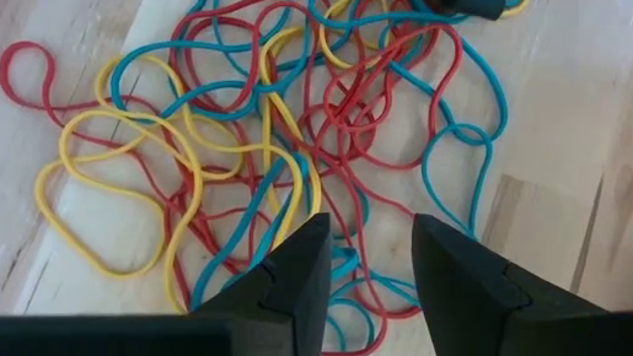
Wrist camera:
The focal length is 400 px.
estimated depth of the point at (x=420, y=15) (meters) ... 0.169
the point at (x=376, y=321) depth (meters) ... 0.169
the point at (x=320, y=80) depth from viewpoint (meters) ... 0.174
the point at (x=210, y=87) distance to camera (meters) ... 0.168
the point at (x=317, y=138) distance from lens (meters) ... 0.169
lens-to-point at (x=361, y=151) distance (meters) ... 0.170
depth of the point at (x=610, y=154) (meters) ... 0.170
